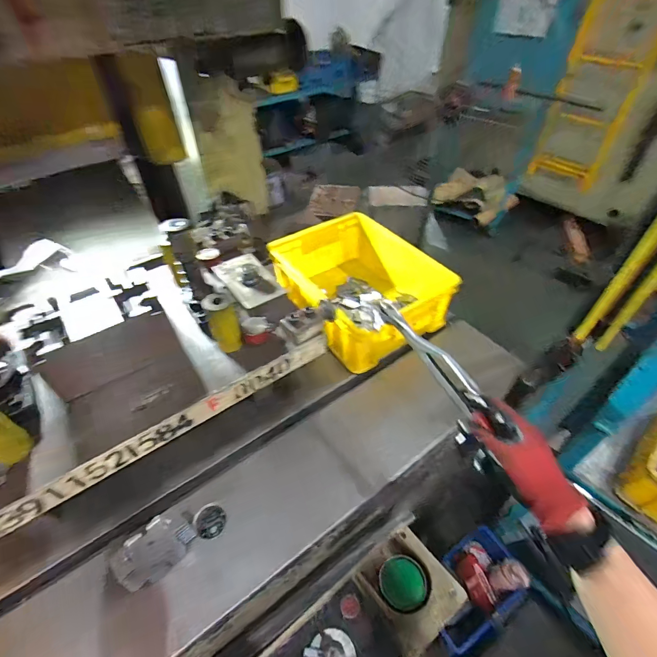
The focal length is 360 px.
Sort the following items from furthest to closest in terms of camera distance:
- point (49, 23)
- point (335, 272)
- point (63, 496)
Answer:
point (335, 272) → point (63, 496) → point (49, 23)

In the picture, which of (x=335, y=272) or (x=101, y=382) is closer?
(x=101, y=382)

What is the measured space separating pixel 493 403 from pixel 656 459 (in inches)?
21.46

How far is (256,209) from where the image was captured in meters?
1.006

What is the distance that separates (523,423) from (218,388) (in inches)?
16.08

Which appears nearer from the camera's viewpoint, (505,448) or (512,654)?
(505,448)

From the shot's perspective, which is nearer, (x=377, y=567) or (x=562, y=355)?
(x=377, y=567)

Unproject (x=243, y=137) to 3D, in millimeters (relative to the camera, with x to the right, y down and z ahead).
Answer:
(-213, -479, 907)

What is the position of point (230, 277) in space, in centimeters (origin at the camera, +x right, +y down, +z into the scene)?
(-19.2, -9.9, 70.4)

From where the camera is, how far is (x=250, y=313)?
25.13 inches

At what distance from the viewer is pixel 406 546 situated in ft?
1.970

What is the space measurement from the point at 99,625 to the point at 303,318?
482 millimetres

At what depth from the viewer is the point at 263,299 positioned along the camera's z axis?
25.13 inches

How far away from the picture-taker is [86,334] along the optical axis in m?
0.494

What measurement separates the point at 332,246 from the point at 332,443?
0.494m

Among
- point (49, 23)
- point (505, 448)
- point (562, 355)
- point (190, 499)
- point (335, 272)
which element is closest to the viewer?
point (49, 23)

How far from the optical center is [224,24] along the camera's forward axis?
319 mm

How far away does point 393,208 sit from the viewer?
2077 millimetres

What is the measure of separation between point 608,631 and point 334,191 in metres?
2.151

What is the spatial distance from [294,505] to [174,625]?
0.690ft

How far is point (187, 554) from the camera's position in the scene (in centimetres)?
49.5

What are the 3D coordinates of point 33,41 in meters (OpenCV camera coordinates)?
(-0.218, -0.212, 0.266)

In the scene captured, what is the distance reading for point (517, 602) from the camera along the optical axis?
1.058 metres
